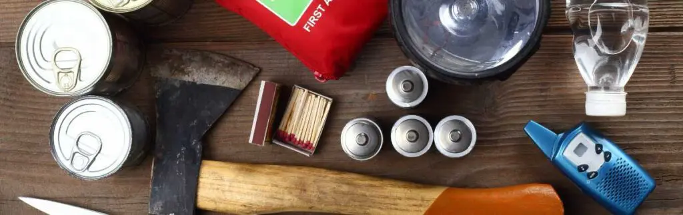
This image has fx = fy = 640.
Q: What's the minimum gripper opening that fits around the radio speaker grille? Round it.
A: 3cm wide.
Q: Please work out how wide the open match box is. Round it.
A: About 3cm, judging by the image.
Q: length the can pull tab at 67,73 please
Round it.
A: About 3cm, I think.
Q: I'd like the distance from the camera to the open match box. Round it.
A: It's 52cm away.
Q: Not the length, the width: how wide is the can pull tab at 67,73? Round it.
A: Approximately 2cm.
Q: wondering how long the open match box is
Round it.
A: Roughly 5cm.
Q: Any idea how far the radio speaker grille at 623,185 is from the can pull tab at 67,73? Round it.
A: I'd say 43cm.
